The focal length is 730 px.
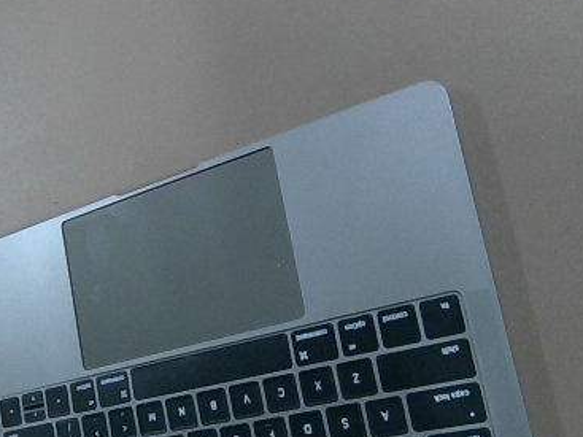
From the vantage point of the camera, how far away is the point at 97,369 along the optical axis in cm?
38.7

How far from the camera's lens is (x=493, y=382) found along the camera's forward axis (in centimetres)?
30.0

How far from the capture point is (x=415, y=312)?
1.041 ft

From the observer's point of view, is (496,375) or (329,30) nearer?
(496,375)

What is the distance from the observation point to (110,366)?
0.383 meters

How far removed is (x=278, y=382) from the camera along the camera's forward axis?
0.340m

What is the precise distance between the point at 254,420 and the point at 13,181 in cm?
21.4

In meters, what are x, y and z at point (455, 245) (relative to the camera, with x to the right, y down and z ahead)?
(0.069, 0.012, 0.314)

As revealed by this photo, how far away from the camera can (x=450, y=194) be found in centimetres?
31.8

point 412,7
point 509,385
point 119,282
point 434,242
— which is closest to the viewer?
point 509,385

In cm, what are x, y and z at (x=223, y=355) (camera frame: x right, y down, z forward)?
(-3.3, 6.7, 35.4)

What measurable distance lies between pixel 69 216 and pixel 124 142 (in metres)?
0.052

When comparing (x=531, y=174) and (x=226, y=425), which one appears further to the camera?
(x=226, y=425)

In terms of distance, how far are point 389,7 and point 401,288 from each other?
13.0 cm

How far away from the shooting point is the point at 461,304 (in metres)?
0.311

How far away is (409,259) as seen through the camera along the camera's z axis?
32.2 centimetres

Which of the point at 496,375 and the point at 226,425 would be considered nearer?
the point at 496,375

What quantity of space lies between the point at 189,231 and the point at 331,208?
0.253ft

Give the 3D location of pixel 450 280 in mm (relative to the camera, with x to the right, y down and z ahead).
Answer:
(67, 26, 313)

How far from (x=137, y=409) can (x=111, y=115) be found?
0.163 m

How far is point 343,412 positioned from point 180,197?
0.448 ft

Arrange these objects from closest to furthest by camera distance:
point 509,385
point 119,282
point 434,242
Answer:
point 509,385, point 434,242, point 119,282

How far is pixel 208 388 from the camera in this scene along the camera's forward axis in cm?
35.6
